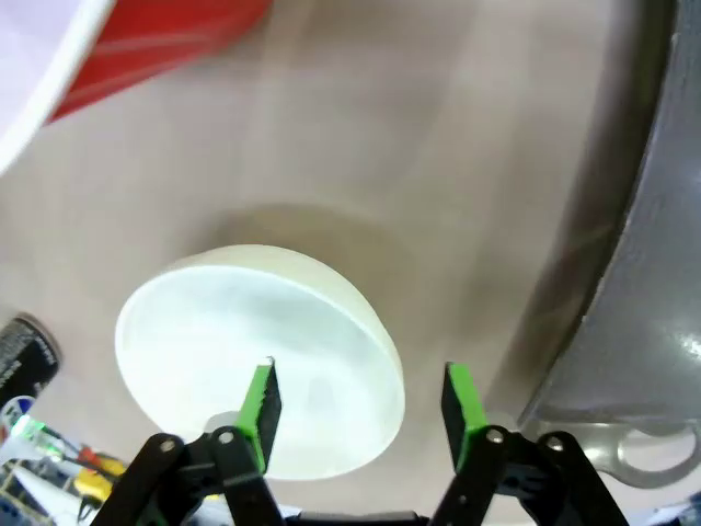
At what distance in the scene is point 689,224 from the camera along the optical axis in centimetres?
13.3

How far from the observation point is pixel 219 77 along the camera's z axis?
128 mm

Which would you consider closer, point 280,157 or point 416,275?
point 280,157

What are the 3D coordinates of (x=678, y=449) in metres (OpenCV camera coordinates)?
(0.235, 0.130, 0.199)

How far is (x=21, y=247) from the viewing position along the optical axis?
0.174 meters

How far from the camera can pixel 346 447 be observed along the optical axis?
15.7cm

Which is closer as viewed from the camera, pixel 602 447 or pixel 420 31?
pixel 420 31

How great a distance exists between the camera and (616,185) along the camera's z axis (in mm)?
134

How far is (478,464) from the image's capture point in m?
0.085

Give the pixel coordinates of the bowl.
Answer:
[220, 330]

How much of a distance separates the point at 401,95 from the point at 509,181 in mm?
51

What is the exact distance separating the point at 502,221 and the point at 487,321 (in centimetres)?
4.8

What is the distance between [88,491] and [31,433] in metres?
0.145

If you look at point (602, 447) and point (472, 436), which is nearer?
point (472, 436)

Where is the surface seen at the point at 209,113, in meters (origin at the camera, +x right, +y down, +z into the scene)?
(-0.055, -0.060, 0.135)

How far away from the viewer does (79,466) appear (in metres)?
0.520

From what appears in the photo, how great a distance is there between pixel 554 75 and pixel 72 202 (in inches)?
8.51

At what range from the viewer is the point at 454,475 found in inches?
9.28
